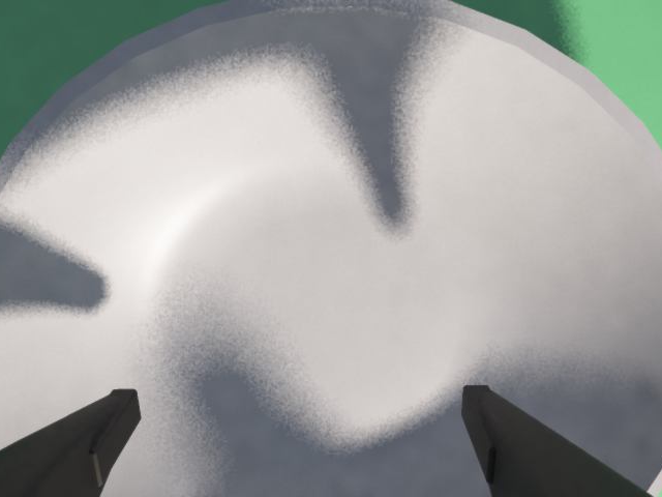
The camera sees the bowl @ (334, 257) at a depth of thirteen centimetres.
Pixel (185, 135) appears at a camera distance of eleven centimetres.
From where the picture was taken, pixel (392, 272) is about fourteen centimetres away.
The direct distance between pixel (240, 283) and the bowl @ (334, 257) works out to three centimetres.
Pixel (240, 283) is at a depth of fourteen centimetres.
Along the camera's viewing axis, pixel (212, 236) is thirteen centimetres out.
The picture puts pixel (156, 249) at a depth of thirteen centimetres.
